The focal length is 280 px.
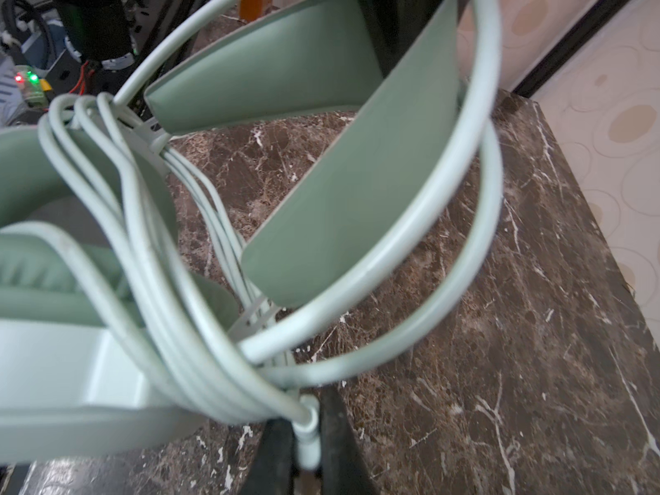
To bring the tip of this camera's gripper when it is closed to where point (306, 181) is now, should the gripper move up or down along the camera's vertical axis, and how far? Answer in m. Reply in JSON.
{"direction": "up", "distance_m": 0.064}

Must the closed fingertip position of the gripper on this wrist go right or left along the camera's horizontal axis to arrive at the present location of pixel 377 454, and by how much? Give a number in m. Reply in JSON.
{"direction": "right", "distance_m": 0.049}

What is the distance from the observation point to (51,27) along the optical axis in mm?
304

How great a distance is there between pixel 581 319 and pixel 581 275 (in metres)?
0.075

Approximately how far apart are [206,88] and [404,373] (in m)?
0.280

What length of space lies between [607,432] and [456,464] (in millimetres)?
211

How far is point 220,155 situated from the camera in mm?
315

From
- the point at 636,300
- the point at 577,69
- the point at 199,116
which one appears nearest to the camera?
the point at 199,116

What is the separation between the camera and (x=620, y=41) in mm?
546

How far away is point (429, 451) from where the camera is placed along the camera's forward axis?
0.864 ft

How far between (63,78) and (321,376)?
0.408m

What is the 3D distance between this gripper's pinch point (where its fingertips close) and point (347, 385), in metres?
0.182

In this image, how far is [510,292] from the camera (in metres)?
0.384

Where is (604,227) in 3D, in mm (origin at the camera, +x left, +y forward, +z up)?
(-470, 522, 33)

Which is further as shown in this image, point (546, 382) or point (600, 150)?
point (600, 150)

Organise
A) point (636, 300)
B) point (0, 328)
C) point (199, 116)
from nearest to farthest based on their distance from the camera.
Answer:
point (0, 328) < point (199, 116) < point (636, 300)

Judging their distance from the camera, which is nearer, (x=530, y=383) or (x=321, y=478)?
(x=321, y=478)

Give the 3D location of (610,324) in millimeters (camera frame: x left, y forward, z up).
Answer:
(-390, 426, -100)

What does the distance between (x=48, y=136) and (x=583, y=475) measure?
0.484m

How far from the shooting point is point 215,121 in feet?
0.426

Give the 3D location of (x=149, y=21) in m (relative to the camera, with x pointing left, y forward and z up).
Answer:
(0.243, 0.348, 0.284)

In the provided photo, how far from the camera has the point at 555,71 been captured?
640 mm

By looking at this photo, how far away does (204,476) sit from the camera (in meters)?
0.198

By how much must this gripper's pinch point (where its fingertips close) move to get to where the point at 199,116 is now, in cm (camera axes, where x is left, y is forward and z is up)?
(5.3, 3.2, 10.8)

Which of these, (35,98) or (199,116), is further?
(35,98)

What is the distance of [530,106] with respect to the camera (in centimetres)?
64.3

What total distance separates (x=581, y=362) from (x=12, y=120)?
68.3 centimetres
